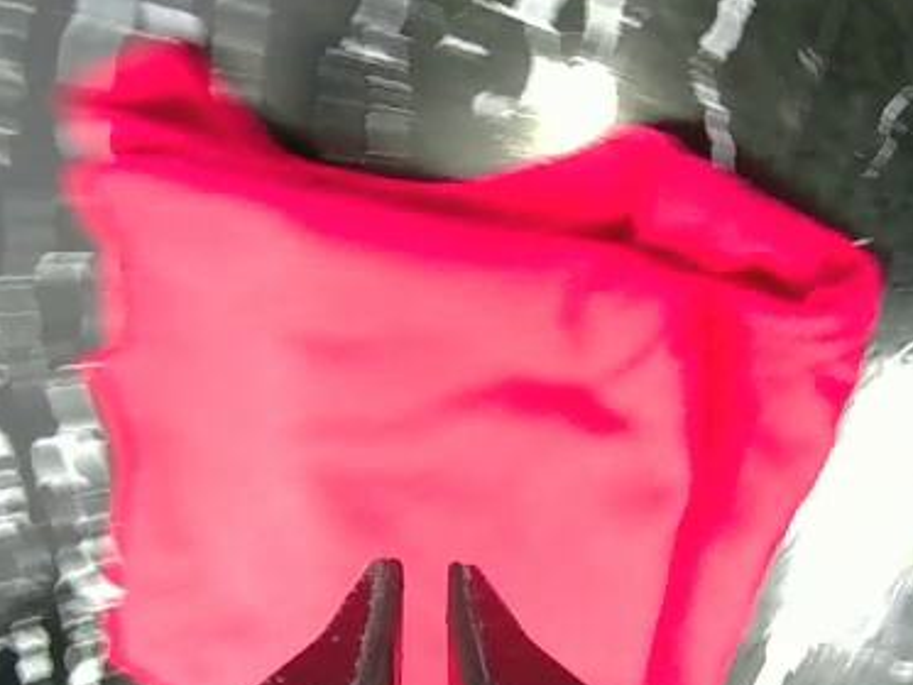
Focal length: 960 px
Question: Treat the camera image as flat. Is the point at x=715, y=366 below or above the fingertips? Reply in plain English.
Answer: The point at x=715, y=366 appears above the fingertips in the camera image.

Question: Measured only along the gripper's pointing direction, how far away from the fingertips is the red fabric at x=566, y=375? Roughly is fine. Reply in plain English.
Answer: 76 mm in the pointing direction.

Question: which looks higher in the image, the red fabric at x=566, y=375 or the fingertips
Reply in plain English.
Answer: In the image, the red fabric at x=566, y=375 appears higher than the fingertips.

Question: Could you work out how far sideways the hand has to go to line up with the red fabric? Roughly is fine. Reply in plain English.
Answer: 33 mm right, more or less.

